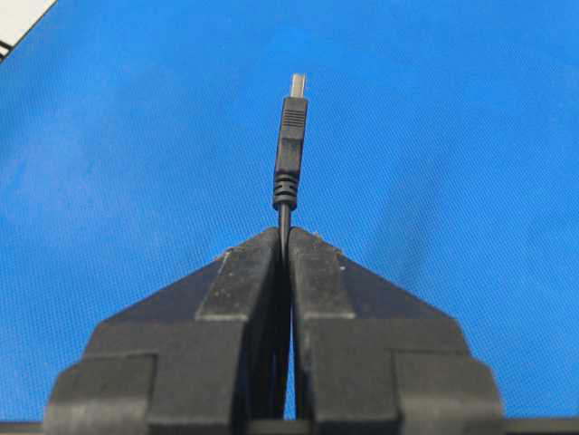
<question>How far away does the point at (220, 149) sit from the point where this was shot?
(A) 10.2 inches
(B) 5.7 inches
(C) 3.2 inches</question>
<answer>A</answer>
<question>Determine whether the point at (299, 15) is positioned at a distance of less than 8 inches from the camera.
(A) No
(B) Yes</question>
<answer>A</answer>
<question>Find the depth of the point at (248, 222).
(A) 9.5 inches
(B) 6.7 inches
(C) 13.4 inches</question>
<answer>A</answer>
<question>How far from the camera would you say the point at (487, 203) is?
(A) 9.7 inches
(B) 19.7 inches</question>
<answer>A</answer>
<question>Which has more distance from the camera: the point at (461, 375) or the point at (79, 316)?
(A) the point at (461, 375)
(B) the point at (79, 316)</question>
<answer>B</answer>
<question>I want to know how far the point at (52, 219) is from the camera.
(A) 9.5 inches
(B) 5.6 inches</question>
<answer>A</answer>
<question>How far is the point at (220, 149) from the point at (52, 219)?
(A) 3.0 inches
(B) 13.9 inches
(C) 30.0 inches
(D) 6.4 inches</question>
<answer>A</answer>
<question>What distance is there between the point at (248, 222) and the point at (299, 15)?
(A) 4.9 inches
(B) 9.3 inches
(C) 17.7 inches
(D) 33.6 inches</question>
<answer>A</answer>
